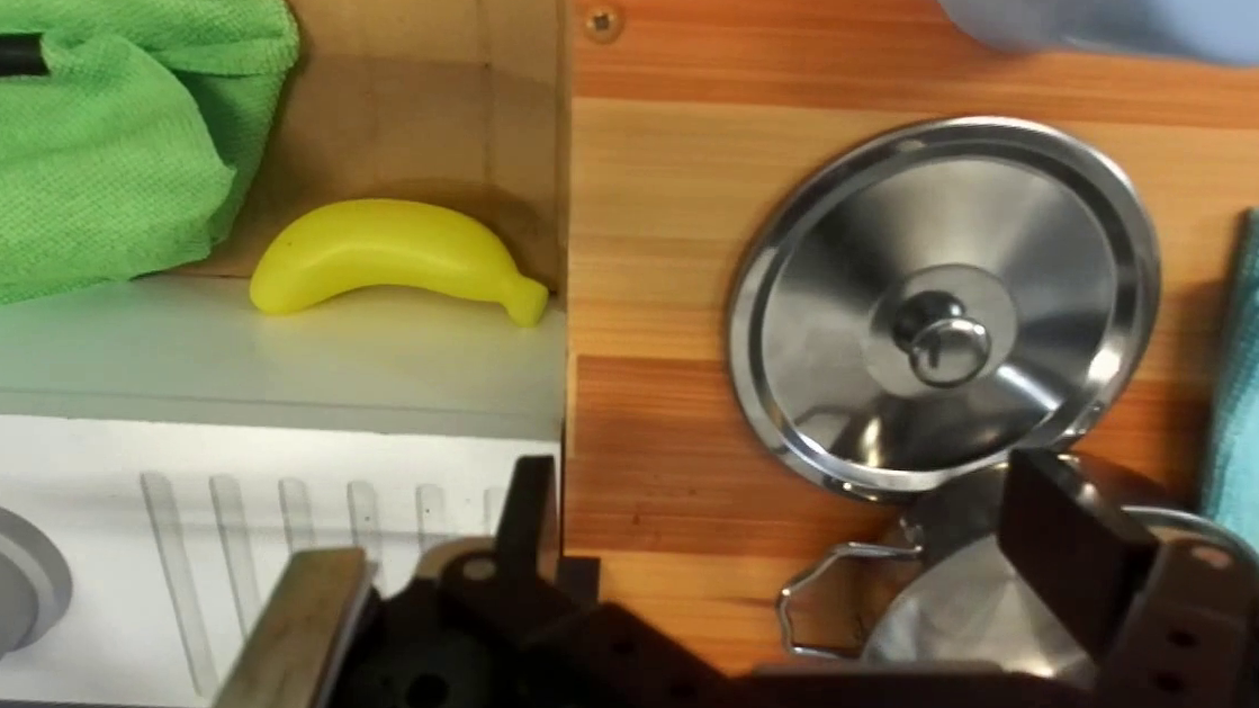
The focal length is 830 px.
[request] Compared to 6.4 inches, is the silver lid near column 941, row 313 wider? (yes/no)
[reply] no
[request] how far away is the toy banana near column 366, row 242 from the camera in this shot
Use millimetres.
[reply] 275 millimetres
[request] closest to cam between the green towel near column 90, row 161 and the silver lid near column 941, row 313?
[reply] the silver lid
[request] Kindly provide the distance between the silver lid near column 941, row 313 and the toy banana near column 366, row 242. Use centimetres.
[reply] 18.5 centimetres
